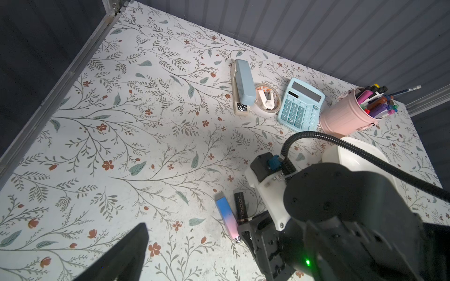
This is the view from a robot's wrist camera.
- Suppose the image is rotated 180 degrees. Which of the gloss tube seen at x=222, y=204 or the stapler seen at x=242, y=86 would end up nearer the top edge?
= the gloss tube
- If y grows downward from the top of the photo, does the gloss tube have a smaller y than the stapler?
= no
